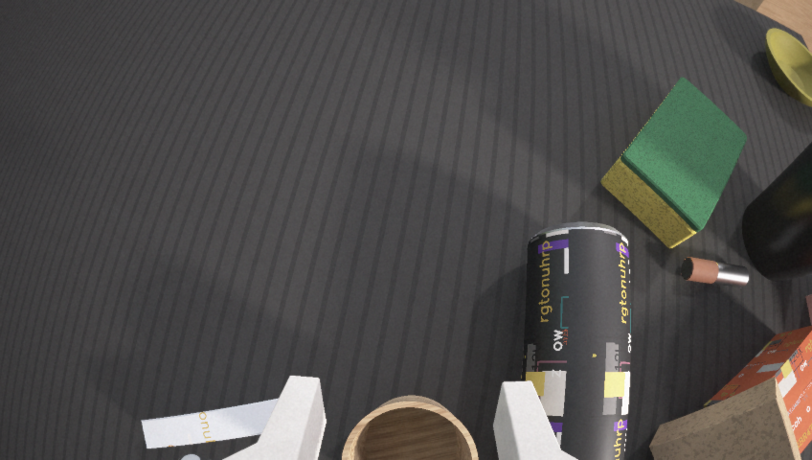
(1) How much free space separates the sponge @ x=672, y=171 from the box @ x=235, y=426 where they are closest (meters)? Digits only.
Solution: 0.219
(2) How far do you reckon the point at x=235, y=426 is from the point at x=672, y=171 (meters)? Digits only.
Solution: 0.271
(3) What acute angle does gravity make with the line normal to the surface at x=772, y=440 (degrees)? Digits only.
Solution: 50
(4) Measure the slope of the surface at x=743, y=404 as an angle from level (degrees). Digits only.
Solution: 90
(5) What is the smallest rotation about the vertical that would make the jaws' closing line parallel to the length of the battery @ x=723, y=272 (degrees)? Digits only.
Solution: 8
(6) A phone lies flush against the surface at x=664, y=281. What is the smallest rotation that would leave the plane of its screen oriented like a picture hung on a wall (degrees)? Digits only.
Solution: 90
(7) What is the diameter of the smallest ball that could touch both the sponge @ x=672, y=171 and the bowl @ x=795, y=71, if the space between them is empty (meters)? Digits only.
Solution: 0.141
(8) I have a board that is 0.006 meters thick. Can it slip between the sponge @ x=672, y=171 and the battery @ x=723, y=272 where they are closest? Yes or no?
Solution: yes
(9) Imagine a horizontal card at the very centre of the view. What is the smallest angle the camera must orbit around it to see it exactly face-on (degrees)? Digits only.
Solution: 20
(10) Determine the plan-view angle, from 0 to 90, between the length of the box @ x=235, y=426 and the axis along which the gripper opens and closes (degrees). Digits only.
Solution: 17
